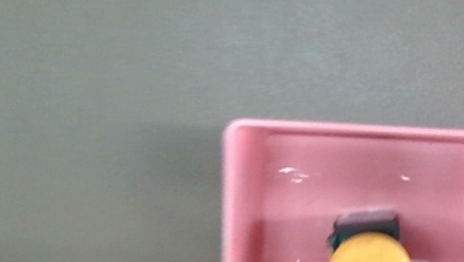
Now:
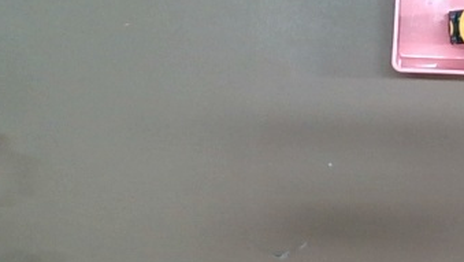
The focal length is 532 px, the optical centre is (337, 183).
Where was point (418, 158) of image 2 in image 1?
out of view
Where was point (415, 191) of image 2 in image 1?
out of view
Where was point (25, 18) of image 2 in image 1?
out of view
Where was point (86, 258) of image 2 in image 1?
out of view
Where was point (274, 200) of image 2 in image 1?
out of view
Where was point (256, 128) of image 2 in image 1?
out of view
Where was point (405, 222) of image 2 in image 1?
out of view
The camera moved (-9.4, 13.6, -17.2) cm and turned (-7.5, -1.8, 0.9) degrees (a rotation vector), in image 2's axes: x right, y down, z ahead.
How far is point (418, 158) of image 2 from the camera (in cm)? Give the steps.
Match in image 1: out of view, so can't triangulate
Depth by eye ~ 53.1 cm
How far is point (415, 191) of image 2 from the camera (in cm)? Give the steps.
Match in image 1: out of view, so can't triangulate
Depth by eye ~ 54.0 cm
